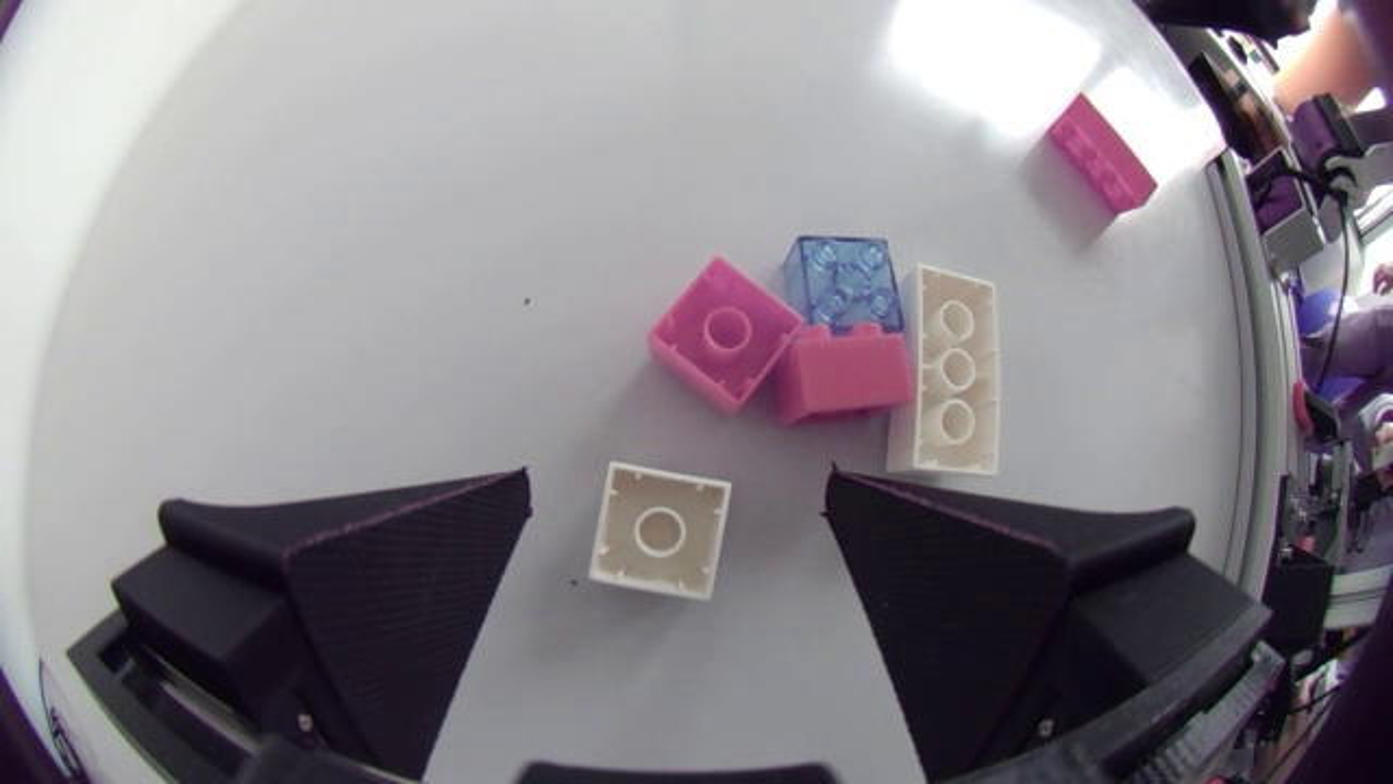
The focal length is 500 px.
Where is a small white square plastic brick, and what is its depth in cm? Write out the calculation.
Location: (660, 530)
Edge pixels: (600, 521), (718, 542)
Span in pixels = sqrt((718 - 600)^2 + (542 - 521)^2) = 120 px
True span ≈ 3.1 cm
Distance = focal length * true span / span in pixels = 500 * 3.1 / 120 = 12.9 cm
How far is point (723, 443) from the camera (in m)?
0.15
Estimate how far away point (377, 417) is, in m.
0.15
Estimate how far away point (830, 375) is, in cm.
12.2
